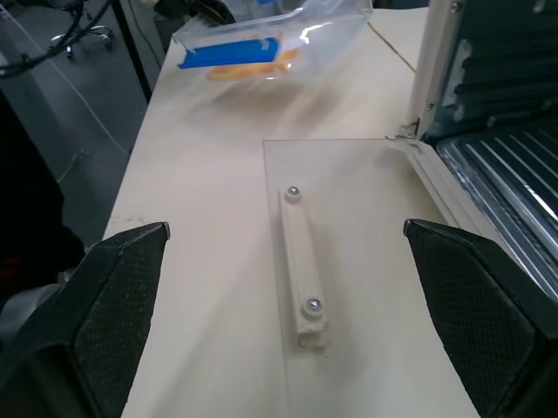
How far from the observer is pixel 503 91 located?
0.970 ft

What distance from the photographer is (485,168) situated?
0.926 feet

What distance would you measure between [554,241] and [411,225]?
200 millimetres

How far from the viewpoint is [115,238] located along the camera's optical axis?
8.1cm

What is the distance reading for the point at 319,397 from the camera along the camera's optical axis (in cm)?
19.7

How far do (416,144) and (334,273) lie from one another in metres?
0.147

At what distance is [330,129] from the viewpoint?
39.8 cm

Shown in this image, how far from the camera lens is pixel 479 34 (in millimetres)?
261

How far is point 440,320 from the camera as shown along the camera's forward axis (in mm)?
82

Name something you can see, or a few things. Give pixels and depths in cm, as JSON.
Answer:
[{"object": "food container", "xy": [262, 44], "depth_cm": 35.0}]

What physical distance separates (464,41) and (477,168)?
0.330ft

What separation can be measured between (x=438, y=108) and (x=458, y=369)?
28.0 cm

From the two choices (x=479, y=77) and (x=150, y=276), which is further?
(x=479, y=77)

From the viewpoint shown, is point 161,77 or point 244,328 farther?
point 161,77

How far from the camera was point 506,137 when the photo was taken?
11.93 inches

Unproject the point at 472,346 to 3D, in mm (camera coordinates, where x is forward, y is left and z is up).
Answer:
(70, -41, -29)

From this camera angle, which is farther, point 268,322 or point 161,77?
point 161,77

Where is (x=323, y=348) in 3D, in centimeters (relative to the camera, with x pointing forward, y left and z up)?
(21.7, -3.1, -9.0)
